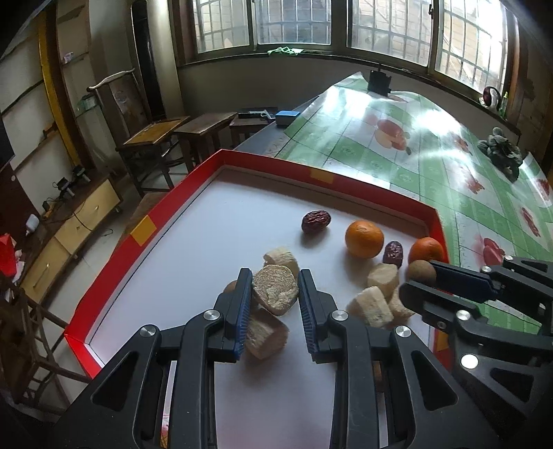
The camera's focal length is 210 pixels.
Judging from the image, how far is the red-rimmed white tray at (x=145, y=230) from the small black box at (x=379, y=81)?
573 millimeters
Judging from the image, how far is point (x=283, y=316) from point (x=395, y=87)?
1411 millimeters
Judging from the image, how far is point (x=314, y=186) from point (x=161, y=157)?
1233 millimeters
